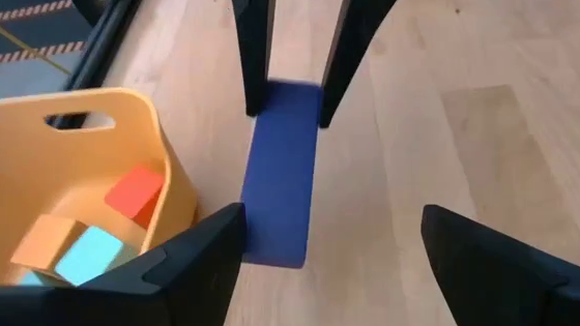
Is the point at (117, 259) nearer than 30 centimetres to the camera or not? Yep.
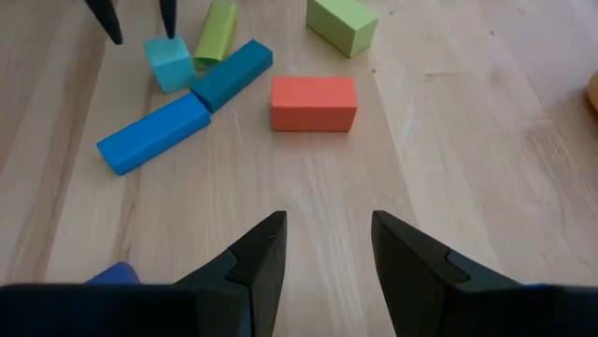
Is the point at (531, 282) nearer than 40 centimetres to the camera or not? Yep.
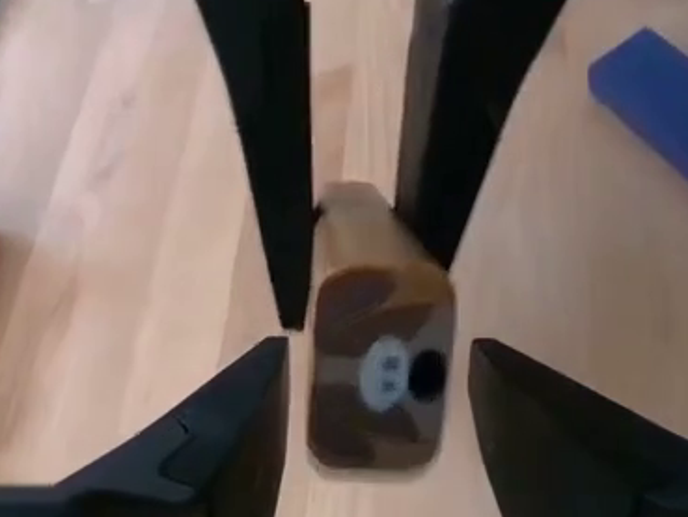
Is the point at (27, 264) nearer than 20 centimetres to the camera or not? Nope.
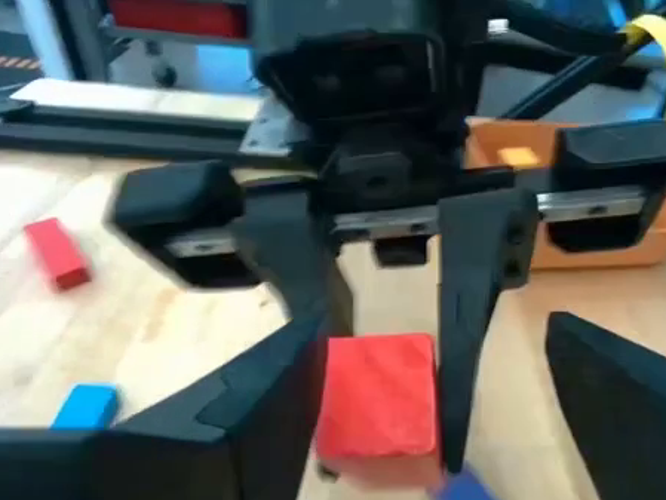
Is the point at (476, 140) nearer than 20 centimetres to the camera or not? Nope.
